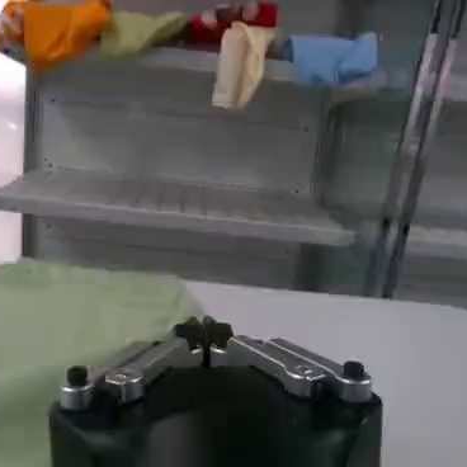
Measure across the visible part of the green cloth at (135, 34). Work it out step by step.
True size ≈ 15.1 cm
Edges: (103, 34), (174, 36)
Size in pixels = √((174 - 103)² + (36 - 34)²) = 71 px
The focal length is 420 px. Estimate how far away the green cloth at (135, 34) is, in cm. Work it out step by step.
Distance = focal length × true size / size in pixels = 420 × 15.1 / 71 = 89.3 cm
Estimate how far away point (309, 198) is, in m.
1.326
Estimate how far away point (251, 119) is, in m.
1.272
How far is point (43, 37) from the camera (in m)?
0.862
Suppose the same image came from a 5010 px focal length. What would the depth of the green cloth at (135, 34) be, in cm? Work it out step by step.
Distance = focal length × true size / size in pixels = 5010 × 15.1 / 71 = 1065.5 cm
